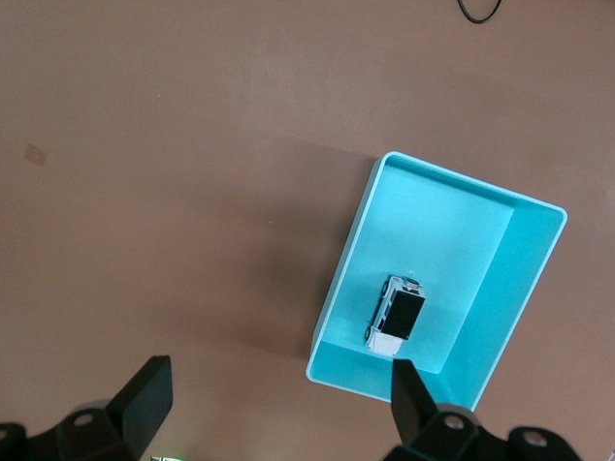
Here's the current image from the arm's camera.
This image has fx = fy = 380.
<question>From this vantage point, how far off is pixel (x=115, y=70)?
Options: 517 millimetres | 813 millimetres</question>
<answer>517 millimetres</answer>
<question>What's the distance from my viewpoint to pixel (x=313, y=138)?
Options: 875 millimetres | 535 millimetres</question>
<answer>535 millimetres</answer>
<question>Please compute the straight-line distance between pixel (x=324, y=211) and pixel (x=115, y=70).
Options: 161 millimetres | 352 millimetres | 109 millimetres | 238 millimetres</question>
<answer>352 millimetres</answer>
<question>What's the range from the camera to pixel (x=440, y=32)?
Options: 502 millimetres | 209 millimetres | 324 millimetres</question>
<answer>502 millimetres</answer>
